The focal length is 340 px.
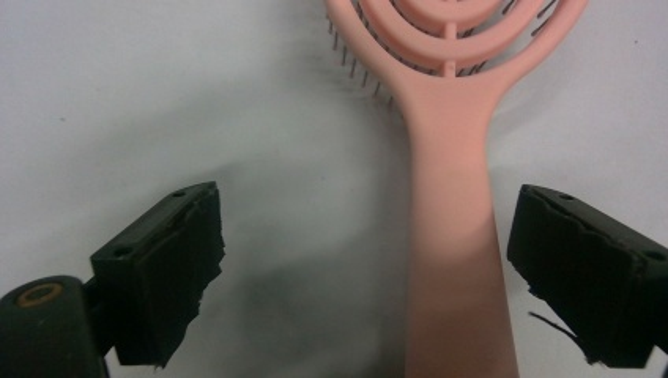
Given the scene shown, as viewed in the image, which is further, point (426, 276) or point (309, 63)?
point (309, 63)

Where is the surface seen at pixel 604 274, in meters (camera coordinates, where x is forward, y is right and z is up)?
(0.063, 0.050, -0.016)

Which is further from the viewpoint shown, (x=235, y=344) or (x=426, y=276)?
(x=235, y=344)

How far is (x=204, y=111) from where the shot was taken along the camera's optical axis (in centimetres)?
11.8

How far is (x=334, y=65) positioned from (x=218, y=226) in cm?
6.8

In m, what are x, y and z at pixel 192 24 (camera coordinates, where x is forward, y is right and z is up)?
(0.122, -0.051, 0.060)

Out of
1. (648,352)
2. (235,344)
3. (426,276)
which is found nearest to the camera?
(648,352)

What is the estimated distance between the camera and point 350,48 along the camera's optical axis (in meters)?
0.093

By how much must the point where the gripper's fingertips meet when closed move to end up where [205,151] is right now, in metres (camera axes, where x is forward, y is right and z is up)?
(0.003, -0.053, 0.020)

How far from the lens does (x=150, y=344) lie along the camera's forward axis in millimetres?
62

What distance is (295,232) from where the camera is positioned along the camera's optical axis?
112 mm

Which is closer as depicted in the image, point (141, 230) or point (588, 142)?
point (141, 230)

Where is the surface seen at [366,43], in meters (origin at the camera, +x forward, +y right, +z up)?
(0.090, 0.008, 0.038)

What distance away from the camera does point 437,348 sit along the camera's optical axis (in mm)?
79

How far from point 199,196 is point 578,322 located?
3.47 inches

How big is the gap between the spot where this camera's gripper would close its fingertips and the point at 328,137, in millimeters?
28

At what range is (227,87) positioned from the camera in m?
0.119

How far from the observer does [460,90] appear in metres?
0.090

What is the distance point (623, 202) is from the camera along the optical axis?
110 mm

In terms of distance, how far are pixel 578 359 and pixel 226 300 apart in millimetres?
112

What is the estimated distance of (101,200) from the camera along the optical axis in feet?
0.379

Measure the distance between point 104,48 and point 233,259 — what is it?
90 millimetres

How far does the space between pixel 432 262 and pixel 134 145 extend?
0.104 metres

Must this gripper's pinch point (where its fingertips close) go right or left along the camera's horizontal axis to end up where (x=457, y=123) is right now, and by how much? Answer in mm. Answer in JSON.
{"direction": "right", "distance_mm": 23}

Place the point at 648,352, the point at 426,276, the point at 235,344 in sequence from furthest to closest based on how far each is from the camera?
the point at 235,344
the point at 426,276
the point at 648,352

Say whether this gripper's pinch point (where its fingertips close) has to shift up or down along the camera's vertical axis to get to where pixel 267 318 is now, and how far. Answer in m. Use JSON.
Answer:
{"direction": "down", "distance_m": 0.034}
